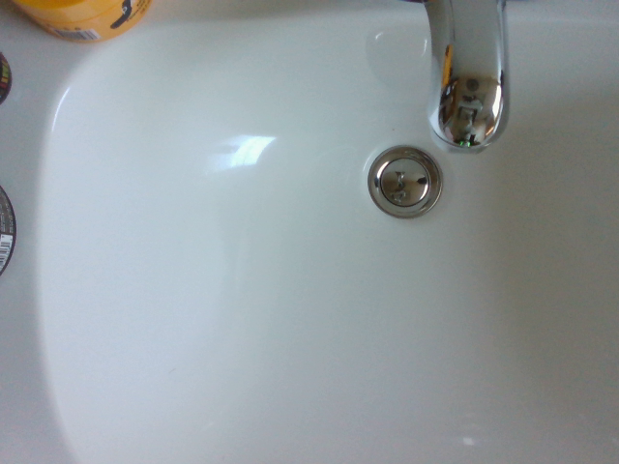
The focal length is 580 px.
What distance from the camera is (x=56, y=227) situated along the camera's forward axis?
282 mm

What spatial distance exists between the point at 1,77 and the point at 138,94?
0.07m

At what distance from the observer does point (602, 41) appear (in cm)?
28.7

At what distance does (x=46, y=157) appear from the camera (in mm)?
285

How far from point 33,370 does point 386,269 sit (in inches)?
6.94

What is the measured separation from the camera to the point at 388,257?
30.3 centimetres

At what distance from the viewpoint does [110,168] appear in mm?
290

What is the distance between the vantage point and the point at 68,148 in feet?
0.94

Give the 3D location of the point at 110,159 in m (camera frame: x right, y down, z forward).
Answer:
(-0.098, -0.033, 0.290)

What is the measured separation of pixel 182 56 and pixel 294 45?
2.15 inches

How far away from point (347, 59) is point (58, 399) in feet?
0.69

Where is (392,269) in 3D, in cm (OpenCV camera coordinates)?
(4.2, 2.2, 30.3)

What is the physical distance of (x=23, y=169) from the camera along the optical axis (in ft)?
0.94

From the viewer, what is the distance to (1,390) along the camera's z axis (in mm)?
275

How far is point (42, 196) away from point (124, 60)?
7.6cm

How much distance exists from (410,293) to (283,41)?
0.14m

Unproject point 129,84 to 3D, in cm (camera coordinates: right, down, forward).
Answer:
(-8.8, -6.9, 28.6)

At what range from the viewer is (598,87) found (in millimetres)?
287
